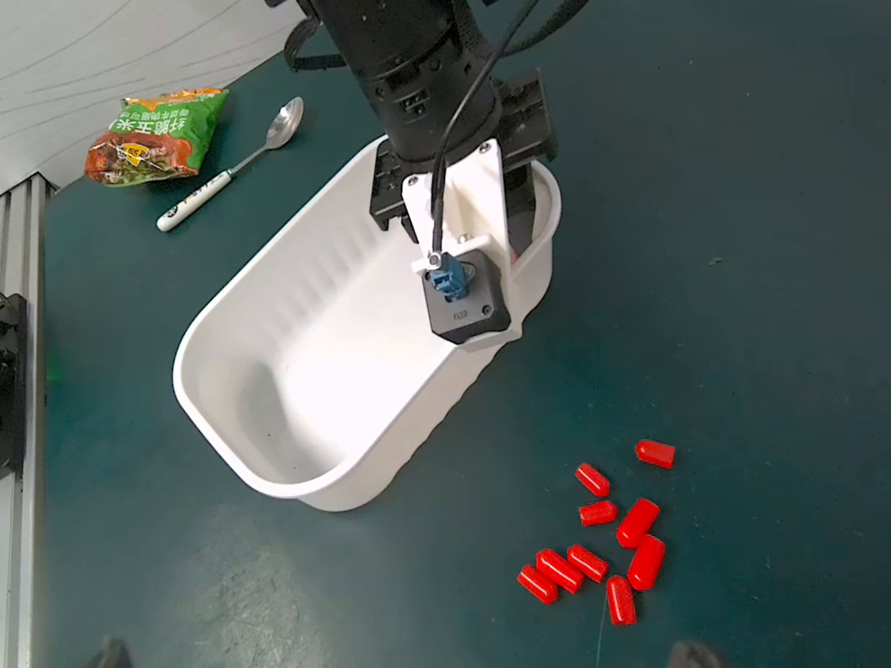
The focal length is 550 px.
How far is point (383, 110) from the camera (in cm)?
26.2
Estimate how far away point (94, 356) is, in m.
0.49
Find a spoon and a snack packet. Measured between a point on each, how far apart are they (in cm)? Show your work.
Spoon: pixel (291, 112), depth ≈ 57.6 cm
Snack packet: pixel (155, 140), depth ≈ 57.1 cm
Offset across the image ≈ 14.3 cm
Depth offset = 57.6 - 57.1 = 0.5 cm
Straight-line distance = √(offset across the image² + depth offset²) = √(14.3² + 0.5²) = 14.3 cm
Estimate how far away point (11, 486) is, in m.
0.44
